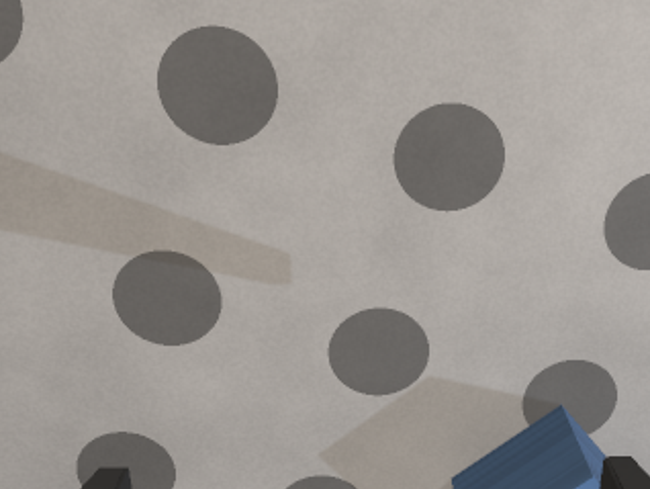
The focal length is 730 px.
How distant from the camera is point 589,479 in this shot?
12.9 cm

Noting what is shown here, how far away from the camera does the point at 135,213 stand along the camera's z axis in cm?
13.7

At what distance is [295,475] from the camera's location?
159 mm

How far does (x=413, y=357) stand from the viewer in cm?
14.7

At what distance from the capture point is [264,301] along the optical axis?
0.143 m

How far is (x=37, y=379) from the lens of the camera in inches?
5.96
